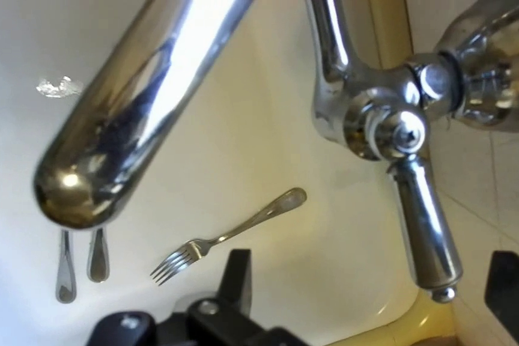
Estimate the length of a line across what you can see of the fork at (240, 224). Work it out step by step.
Real span ≈ 22.1 cm
Edges: (150, 276), (303, 189)
Apparent span = √((303 − 150)² + (276 − 189)²) = 176 px
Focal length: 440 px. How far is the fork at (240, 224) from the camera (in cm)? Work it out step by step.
Distance = focal length × real span / apparent span = 440 × 22.1 / 176 = 55.2 cm
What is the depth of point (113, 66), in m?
0.129
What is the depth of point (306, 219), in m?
0.560
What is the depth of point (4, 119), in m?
0.463
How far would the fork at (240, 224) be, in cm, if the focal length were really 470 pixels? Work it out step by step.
Distance = focal length × real span / apparent span = 470 × 22.1 / 176 = 59.0 cm
